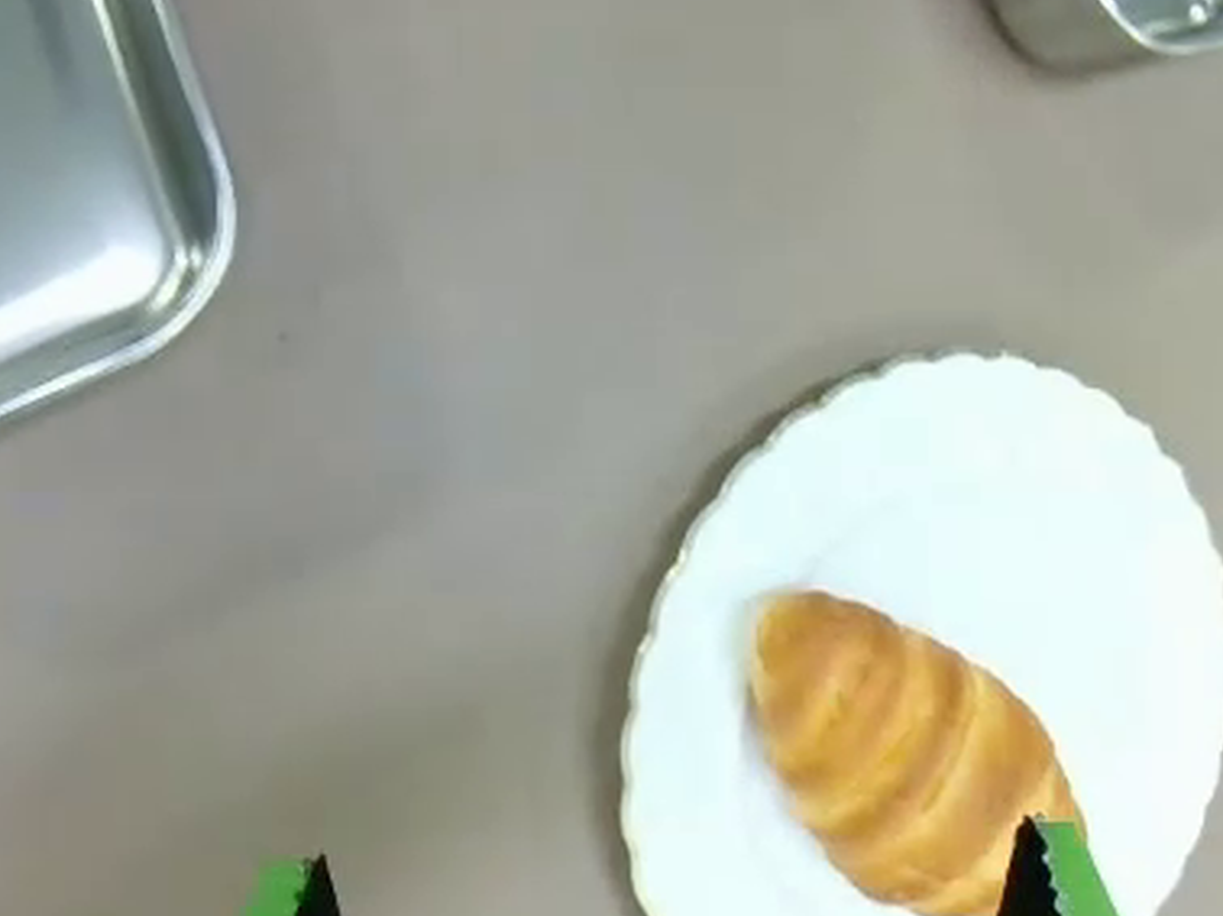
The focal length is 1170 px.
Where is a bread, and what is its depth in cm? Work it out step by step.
Location: (907, 746)
Endpoints: (810, 834), (968, 658)
Span in pixels = √((968 - 810)² + (834 - 658)²) = 237 px
Real span ≈ 6.4 cm
Depth = focal length × real span / span in pixels = 1170 × 6.4 / 237 = 31.6 cm
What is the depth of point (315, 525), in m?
0.280
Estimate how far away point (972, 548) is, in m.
0.331
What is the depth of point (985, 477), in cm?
32.8
